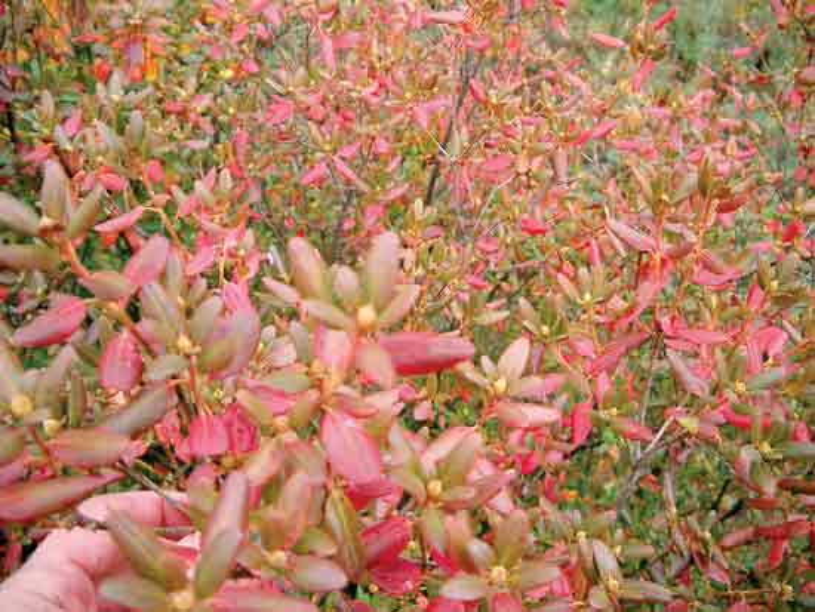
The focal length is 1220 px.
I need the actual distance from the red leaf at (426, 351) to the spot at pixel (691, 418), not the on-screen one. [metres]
~0.25m

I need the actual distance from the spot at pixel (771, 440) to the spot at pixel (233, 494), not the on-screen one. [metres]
~0.37m

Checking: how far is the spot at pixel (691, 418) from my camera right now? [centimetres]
~71cm

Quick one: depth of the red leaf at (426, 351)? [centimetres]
~52cm

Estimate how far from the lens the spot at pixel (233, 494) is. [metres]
~0.49m

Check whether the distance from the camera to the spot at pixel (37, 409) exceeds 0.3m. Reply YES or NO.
YES

